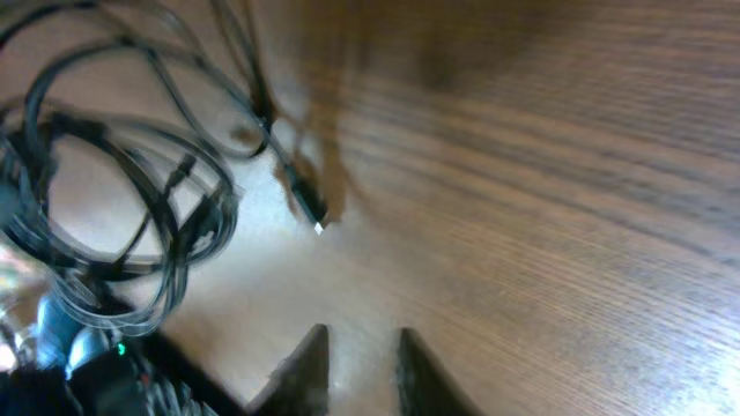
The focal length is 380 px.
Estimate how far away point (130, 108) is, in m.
0.306
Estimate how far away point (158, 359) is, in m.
0.454
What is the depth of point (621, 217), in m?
0.123
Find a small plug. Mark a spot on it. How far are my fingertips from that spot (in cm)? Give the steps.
Where the fingertips would meet: pixel (365, 344), depth ~ 9.5 cm
Small plug: pixel (312, 203), depth ~ 21.3 cm
Forward = object depth - fingertip depth = 21.3 - 9.5 = 11.8 cm
Right of the fingertips ~ -3.0 cm
Down from the fingertips ~ -3.6 cm
Distance = sqrt(forward**2 + right**2 + down**2) = sqrt(11.8**2 + (-3.0)**2 + (-3.6)**2) = 12.7 cm
